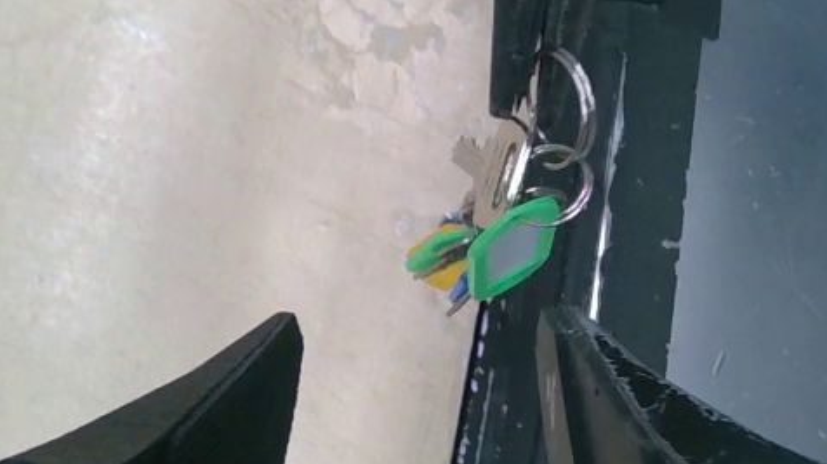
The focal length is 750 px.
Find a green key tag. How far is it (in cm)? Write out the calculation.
Position in the image: (509, 251)
Opposite edges: (469, 281), (558, 214)
Apparent span = √((558 - 469)² + (281 - 214)²) = 111 px
Actual span ≈ 2.4 cm
Distance = focal length · actual span / apparent span = 750 · 2.4 / 111 = 16.2 cm
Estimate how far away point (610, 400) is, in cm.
9.9
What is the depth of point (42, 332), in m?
0.397
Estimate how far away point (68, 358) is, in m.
0.395
